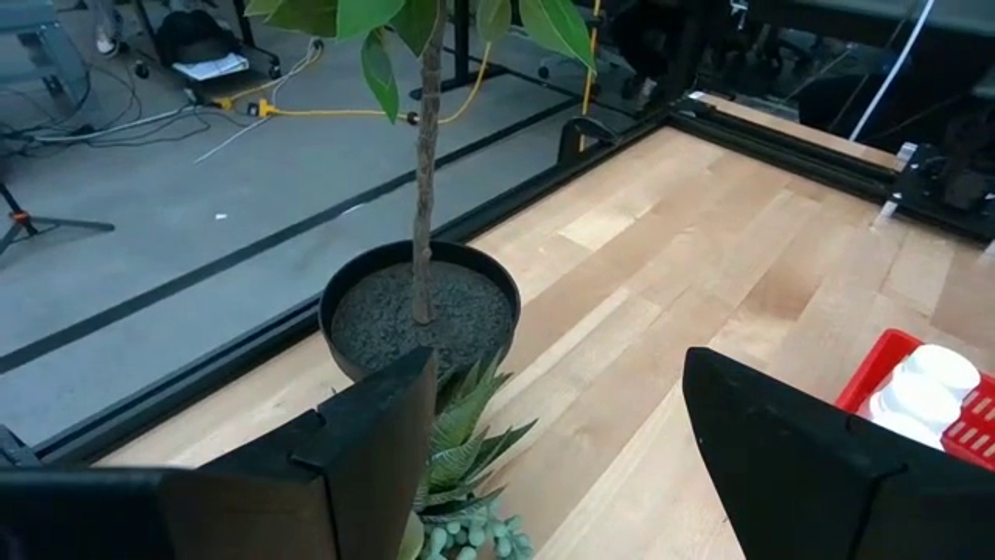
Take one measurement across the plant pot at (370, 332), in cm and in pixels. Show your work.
Physical span ≈ 12.2 cm
Edge pixels: (319, 314), (519, 303)
Span in pixels = √((519 - 319)² + (314 - 303)²) = 200 px
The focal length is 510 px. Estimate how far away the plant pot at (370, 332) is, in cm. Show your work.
Depth = focal length × physical span / span in pixels = 510 × 12.2 / 200 = 31.1 cm
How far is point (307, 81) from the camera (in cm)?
341.9
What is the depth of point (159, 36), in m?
3.10
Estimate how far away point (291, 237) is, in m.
2.10
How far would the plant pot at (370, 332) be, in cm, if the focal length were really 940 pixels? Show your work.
Depth = focal length × physical span / span in pixels = 940 × 12.2 / 200 = 57.3 cm
